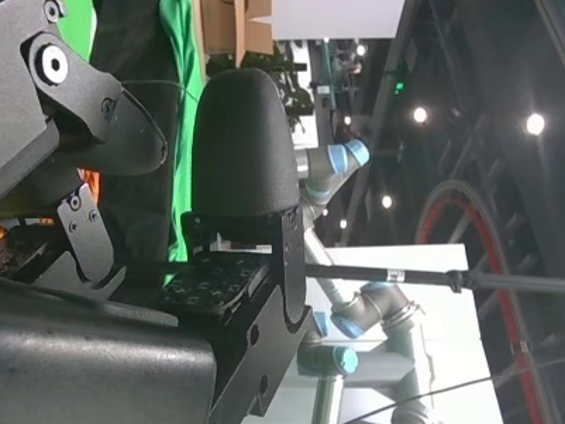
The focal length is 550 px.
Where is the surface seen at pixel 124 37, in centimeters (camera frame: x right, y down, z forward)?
(-32.7, -36.3, 110.9)

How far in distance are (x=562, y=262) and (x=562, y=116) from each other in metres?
0.847

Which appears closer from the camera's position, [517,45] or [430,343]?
[430,343]

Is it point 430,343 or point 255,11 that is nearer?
point 430,343

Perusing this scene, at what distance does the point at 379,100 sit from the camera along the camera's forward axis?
4950 mm

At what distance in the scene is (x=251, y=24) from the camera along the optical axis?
2353 millimetres

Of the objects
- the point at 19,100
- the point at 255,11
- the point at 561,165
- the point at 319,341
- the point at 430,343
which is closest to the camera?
the point at 19,100

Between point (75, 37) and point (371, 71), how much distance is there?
4386mm

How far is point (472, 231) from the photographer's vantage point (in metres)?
4.518

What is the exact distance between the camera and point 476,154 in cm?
422.5

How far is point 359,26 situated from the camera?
2657 mm

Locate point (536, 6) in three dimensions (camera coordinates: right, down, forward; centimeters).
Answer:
(146.9, -120.1, 335.8)

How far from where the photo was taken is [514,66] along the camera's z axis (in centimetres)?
363.1

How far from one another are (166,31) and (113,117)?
107.9 centimetres

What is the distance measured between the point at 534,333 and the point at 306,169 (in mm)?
2959

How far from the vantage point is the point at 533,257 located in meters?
3.807

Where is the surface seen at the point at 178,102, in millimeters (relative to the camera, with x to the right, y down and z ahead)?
(-210, -220, 1086)

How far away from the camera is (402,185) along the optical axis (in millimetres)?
5187

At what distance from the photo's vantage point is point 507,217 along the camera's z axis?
4.013 meters

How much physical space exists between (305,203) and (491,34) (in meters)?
2.866

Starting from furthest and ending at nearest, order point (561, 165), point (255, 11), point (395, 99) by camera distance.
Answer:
1. point (395, 99)
2. point (561, 165)
3. point (255, 11)

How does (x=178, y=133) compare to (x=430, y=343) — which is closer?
(x=178, y=133)

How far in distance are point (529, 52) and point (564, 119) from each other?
20.08 inches
